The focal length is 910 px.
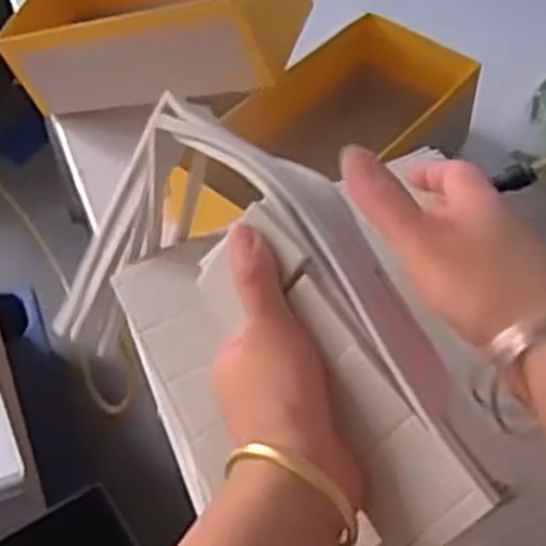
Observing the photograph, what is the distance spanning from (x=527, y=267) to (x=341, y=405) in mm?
102

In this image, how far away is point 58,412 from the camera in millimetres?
1530

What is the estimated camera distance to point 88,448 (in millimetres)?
1460

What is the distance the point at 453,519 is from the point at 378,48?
69.9 centimetres

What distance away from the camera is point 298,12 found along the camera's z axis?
3.035 ft

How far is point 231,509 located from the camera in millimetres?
377

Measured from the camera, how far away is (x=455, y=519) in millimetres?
386

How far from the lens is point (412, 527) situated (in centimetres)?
40.2

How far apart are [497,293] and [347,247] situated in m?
0.09

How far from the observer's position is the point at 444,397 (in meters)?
0.42

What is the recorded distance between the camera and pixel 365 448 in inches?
16.15

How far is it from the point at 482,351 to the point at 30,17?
2.584ft

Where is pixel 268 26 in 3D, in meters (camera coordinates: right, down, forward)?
(-0.004, -0.240, 0.866)

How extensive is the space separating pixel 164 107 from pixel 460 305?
8.78 inches

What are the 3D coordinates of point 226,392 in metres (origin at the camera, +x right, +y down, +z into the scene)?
(-0.022, 0.056, 0.436)

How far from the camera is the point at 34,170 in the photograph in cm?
183.2

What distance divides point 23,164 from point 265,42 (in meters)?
1.09

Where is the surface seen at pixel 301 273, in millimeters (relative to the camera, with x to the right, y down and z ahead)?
(13, 0, 420)
